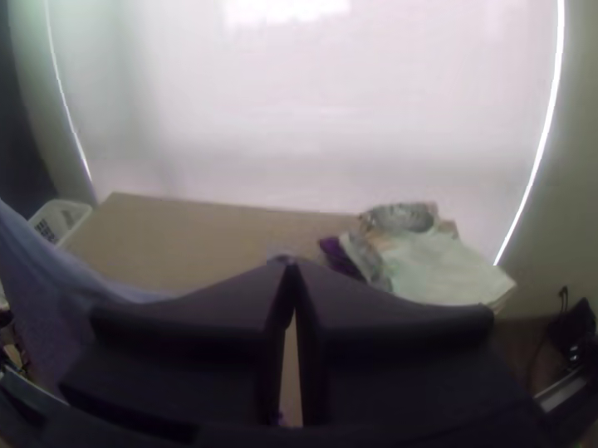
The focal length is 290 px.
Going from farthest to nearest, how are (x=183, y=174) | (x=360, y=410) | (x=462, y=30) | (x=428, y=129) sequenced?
(x=183, y=174), (x=428, y=129), (x=462, y=30), (x=360, y=410)

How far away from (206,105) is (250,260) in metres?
0.491

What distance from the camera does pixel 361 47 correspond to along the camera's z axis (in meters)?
0.597

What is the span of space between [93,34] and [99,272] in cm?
85.3

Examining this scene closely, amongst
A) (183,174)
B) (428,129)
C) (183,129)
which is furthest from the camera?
(183,174)

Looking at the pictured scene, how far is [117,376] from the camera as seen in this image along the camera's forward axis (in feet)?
0.110

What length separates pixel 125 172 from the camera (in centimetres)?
105.7

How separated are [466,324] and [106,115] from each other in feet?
4.097

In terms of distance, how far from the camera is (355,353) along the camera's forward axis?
40 millimetres

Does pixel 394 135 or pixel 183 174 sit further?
pixel 183 174

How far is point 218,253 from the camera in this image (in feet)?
2.305

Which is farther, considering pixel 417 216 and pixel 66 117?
pixel 66 117

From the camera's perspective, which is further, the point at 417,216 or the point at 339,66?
the point at 339,66

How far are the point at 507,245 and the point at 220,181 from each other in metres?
1.092

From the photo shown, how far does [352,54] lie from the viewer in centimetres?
61.3

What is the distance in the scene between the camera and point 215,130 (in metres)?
0.841

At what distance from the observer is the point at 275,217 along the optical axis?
799 millimetres

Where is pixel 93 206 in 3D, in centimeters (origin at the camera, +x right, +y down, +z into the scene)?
(-116.8, -6.6, 131.8)

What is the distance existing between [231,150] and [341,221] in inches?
16.49

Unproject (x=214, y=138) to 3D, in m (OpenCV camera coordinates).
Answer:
(-0.272, -0.272, 0.860)

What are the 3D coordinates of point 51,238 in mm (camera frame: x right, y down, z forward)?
(-1155, 113, 961)

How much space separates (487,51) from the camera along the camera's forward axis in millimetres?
510

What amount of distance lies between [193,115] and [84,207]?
0.589m
